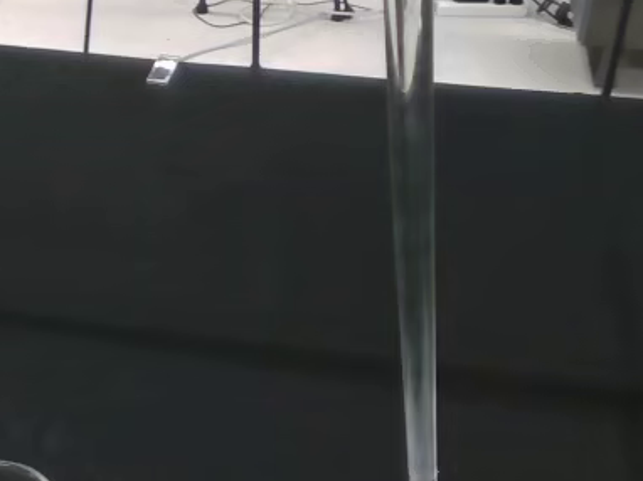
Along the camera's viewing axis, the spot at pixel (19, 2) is 102.4 inches out.
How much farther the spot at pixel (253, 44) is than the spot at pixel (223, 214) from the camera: 68.3 inches.
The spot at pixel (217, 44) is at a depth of 97.1 inches.
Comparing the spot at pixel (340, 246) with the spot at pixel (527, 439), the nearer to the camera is the spot at pixel (527, 439).
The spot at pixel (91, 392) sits 22.1 inches from the camera.
